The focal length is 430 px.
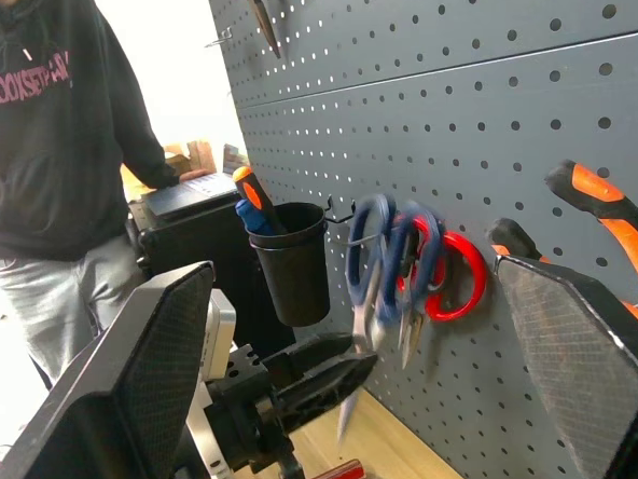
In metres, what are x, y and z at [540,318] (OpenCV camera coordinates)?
(0.047, 0.017, 0.089)

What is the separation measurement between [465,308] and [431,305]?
1.58 inches

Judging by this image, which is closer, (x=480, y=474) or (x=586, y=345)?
(x=586, y=345)

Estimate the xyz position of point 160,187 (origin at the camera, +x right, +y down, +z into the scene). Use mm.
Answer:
(-383, -125, 1012)

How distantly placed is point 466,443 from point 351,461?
4.75 inches

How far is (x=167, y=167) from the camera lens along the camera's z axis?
101.1cm

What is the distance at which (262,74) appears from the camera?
0.576m

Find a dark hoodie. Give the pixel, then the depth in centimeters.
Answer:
(36, 117), 84.0 centimeters

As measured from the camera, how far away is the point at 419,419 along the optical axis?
19.83 inches

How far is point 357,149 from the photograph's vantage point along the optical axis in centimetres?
43.3

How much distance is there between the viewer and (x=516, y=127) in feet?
0.875

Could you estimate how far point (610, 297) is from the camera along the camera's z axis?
7.7cm

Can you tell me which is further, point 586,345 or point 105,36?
point 105,36

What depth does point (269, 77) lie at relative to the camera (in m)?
0.558

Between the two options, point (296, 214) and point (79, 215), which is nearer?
point (296, 214)

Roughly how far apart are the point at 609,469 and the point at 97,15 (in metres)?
1.086

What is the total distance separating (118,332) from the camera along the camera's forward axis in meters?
0.071
